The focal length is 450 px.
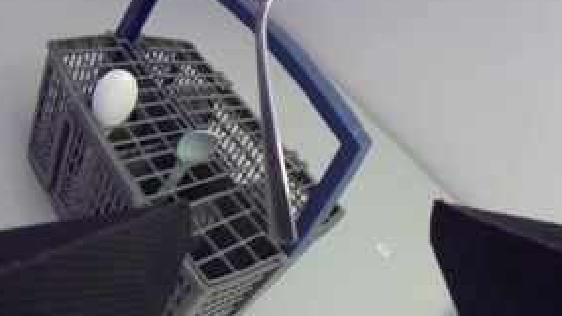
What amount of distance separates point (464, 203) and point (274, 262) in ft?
1.864

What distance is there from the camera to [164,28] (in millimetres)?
650

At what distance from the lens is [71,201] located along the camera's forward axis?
12.14 inches

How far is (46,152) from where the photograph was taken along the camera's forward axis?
0.324 meters

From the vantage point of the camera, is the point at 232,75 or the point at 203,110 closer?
the point at 203,110

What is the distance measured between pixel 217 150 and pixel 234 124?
47 millimetres

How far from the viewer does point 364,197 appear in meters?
0.600

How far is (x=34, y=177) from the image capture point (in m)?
0.346

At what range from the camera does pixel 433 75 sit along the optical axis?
0.726m

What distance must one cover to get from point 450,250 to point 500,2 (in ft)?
2.200

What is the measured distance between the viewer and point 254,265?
9.83 inches

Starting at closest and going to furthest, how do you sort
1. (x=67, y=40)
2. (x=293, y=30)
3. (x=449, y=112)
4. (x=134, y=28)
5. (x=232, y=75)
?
(x=67, y=40)
(x=134, y=28)
(x=232, y=75)
(x=449, y=112)
(x=293, y=30)

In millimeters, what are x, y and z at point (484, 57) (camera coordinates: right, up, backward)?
(331, 158, -663)

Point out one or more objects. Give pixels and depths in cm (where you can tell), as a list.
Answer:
- white spoon (114,95): 26.0 cm
- shiny metal spoon (270,103)
- blue hoop handle (325,106)
- pale green utensil (193,146): 28.0 cm

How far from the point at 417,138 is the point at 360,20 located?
242 mm

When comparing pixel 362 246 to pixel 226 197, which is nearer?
pixel 226 197

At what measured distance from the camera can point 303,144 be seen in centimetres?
62.1

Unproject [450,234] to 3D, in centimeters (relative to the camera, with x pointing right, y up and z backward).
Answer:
(3.8, -1.8, -9.6)
